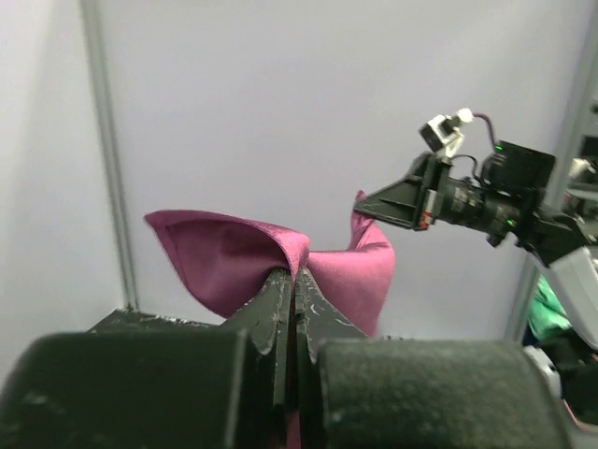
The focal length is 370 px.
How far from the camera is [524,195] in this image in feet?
1.52

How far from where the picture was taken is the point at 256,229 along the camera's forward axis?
152 mm

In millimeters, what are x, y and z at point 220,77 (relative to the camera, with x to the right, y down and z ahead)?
(-176, -333, 802)

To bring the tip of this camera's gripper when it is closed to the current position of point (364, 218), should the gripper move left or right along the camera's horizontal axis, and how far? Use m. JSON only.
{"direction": "right", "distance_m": 0.087}

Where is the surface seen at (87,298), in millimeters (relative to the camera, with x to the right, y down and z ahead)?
(-541, 180, 917)

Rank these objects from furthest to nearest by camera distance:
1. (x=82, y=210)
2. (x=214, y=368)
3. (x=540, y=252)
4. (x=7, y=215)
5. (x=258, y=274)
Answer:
(x=82, y=210) → (x=7, y=215) → (x=540, y=252) → (x=258, y=274) → (x=214, y=368)

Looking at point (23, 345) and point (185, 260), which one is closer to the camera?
point (185, 260)

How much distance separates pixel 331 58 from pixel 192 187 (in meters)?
0.45

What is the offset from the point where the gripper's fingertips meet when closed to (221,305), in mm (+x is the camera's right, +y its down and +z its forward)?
(-32, 14, 10)

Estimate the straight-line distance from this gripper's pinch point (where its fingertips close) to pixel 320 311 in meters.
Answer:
0.06

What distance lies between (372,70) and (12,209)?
29.78 inches

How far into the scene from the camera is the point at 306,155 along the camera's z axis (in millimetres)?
824

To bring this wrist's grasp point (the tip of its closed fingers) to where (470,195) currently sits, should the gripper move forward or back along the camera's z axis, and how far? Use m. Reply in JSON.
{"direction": "forward", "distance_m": 0.315}

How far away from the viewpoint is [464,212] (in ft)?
1.53

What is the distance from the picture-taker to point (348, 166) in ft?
2.67

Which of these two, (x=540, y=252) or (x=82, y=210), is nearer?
(x=540, y=252)

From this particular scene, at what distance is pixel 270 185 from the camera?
0.87 meters

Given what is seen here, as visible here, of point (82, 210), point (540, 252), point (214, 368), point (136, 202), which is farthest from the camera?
point (136, 202)

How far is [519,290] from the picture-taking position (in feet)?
2.73

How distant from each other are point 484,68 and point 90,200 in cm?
92.0

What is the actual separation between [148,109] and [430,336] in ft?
2.93

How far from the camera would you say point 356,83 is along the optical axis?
0.75 metres

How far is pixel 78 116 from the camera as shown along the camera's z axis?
81.9cm

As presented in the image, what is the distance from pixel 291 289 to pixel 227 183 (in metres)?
0.80

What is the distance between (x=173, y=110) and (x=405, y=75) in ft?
1.72

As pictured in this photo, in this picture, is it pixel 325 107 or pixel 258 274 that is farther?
pixel 325 107

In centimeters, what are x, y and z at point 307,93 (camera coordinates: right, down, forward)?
(1.6, -28.8, 77.6)
